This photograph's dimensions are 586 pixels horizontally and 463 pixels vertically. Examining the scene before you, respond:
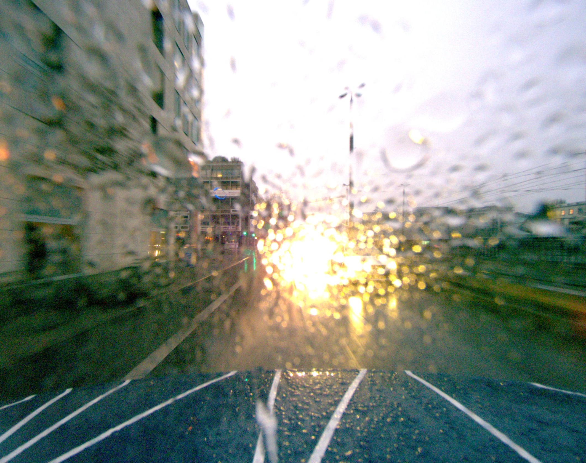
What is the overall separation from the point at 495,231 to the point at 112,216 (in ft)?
226

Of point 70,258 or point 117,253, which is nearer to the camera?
point 70,258

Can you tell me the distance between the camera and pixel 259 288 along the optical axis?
8660 mm

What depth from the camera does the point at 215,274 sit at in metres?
12.9

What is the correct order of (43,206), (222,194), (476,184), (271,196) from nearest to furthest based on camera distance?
(43,206) → (476,184) → (222,194) → (271,196)

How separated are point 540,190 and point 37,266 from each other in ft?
116

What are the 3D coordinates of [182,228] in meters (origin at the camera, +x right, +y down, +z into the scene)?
(-26.79, -0.69, 59.62)

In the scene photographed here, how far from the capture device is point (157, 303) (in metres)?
6.84

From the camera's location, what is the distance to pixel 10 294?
13.1 ft

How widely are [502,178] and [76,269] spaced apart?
99.3ft

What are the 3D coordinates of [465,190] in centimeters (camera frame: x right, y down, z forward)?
(1128, -264, 1732)

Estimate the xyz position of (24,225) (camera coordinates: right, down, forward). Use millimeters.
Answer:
(-8434, -209, 7461)

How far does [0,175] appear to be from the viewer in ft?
22.2

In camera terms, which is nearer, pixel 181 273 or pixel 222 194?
pixel 181 273

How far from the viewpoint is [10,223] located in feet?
22.9

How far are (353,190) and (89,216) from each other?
61.7 feet

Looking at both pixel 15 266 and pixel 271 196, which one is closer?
pixel 15 266

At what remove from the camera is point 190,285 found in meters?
9.59

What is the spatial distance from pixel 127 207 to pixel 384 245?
44.2 feet

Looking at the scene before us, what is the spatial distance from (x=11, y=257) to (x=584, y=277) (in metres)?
19.1

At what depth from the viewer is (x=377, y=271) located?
957 cm

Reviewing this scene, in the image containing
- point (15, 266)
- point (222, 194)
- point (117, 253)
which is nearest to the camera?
point (15, 266)

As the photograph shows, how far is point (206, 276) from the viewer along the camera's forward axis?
12.0m
